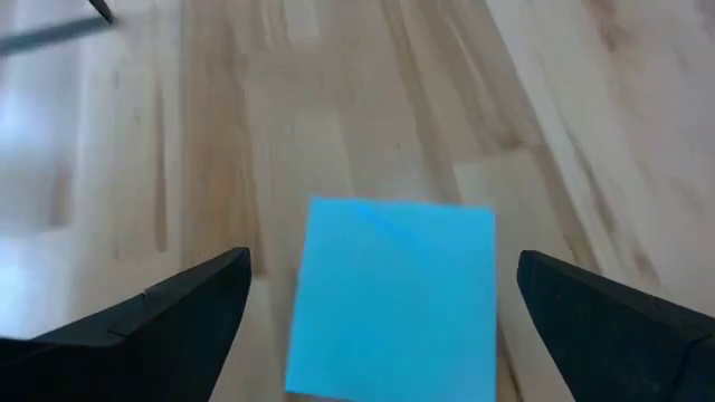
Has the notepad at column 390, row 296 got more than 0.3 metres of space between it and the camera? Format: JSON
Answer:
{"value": false}
